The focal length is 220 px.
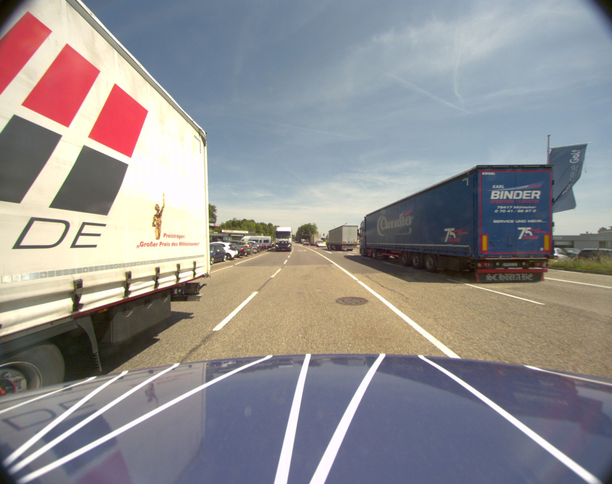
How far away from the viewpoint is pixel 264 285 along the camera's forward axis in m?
8.64

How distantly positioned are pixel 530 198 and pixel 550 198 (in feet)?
2.19

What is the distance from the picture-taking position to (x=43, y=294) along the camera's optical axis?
1820mm

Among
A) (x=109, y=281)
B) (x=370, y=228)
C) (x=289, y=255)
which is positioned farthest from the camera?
(x=289, y=255)

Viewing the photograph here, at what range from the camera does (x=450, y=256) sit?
9.03 m

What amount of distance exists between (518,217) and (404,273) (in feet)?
14.4

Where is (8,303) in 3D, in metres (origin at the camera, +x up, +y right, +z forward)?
(-0.44, -2.09, 1.56)

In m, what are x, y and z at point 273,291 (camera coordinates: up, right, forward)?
(-1.71, -1.15, 7.63)

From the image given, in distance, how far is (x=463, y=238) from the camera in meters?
7.95

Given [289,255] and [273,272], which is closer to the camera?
[273,272]

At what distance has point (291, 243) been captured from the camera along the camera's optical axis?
113 feet

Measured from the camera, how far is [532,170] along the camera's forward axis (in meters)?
6.70

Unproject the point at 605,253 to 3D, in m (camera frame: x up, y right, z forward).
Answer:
(-0.52, 13.33, 9.61)

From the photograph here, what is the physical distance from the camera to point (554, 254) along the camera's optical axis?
22.1ft

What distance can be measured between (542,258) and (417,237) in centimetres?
487

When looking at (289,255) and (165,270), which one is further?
(289,255)

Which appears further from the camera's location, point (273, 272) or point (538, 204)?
point (273, 272)

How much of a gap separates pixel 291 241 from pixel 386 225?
2049 centimetres

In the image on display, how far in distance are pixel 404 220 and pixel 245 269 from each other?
10.1 metres

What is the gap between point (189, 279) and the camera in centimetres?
404

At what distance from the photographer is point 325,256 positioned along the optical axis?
72.2ft

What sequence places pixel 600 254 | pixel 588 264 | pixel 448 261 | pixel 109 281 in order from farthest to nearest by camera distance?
pixel 600 254, pixel 588 264, pixel 448 261, pixel 109 281

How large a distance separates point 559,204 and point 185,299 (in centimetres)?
1074
